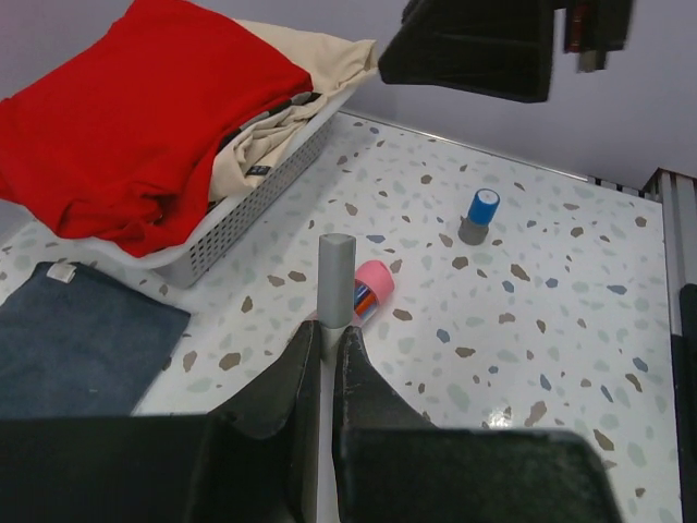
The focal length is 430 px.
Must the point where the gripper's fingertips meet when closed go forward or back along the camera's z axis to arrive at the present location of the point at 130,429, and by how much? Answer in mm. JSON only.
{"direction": "back", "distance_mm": 116}

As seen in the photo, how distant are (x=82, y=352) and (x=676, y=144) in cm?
72.9

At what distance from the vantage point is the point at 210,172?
35.6cm

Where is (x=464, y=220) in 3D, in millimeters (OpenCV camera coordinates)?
(126, -51, 490)

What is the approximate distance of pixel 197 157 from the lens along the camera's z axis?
358 millimetres

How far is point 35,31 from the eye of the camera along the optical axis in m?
0.45

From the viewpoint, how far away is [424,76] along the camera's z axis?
0.19 m

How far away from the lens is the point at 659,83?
50.5 centimetres

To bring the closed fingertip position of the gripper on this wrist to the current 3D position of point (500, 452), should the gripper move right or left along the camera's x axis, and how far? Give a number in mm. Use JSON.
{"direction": "right", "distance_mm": 19}

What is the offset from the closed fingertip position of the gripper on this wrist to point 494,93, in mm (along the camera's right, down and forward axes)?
(67, -97, 30)

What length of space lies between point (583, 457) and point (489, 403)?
386 millimetres

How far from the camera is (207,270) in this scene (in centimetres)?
45.6

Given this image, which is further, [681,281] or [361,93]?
[361,93]

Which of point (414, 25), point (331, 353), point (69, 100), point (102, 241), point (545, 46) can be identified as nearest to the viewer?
point (331, 353)

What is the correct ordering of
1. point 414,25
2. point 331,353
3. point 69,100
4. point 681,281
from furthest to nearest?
point 681,281
point 69,100
point 414,25
point 331,353

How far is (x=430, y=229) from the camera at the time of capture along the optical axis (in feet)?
1.66

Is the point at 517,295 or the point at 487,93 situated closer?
the point at 487,93

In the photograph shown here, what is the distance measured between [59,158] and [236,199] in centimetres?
16.8

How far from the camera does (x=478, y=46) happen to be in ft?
0.56

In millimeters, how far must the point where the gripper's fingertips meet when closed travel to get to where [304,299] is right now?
297

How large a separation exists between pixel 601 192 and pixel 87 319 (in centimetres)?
62.3

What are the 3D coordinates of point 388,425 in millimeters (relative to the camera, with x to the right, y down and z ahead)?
(3, 12, 33)

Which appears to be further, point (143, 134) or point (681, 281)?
point (681, 281)

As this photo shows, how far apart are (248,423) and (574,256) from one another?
1.656 ft

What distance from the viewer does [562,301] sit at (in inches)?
17.92

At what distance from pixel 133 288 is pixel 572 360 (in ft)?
1.48

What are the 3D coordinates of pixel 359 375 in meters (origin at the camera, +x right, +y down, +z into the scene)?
(0.001, 0.025, 0.097)
